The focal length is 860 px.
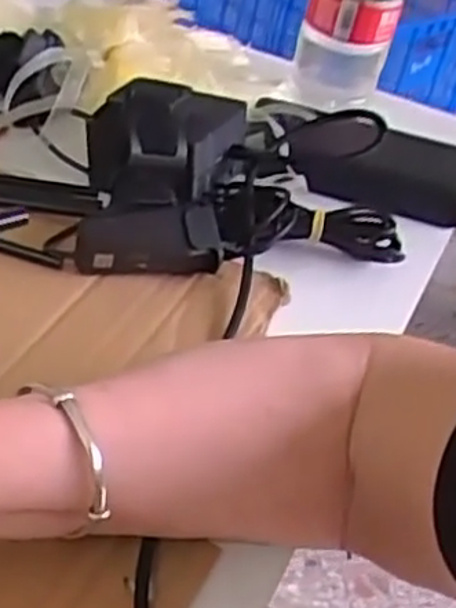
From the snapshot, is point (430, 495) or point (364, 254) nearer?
point (430, 495)

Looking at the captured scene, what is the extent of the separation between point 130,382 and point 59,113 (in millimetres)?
305

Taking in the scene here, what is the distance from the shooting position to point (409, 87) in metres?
2.193

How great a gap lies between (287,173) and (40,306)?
0.181 m

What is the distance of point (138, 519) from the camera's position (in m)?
0.318

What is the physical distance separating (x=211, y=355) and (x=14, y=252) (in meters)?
0.183

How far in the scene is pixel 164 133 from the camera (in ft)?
1.606

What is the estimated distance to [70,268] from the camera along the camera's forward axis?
475 millimetres

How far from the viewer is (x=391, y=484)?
1.076 feet

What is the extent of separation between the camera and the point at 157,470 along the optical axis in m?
0.313

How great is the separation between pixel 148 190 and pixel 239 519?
0.685ft

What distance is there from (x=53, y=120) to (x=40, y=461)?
0.338 metres

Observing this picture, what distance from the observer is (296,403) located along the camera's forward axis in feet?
1.090

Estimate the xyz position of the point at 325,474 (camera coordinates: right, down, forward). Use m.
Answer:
(0.038, 0.067, 0.336)

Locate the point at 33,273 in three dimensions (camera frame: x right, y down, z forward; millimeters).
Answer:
(-107, -16, 474)

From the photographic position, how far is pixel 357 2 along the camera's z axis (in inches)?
24.86

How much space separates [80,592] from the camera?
0.324m

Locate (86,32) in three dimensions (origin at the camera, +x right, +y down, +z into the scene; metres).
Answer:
(-0.103, -0.189, 0.641)

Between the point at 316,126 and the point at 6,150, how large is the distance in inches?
7.81
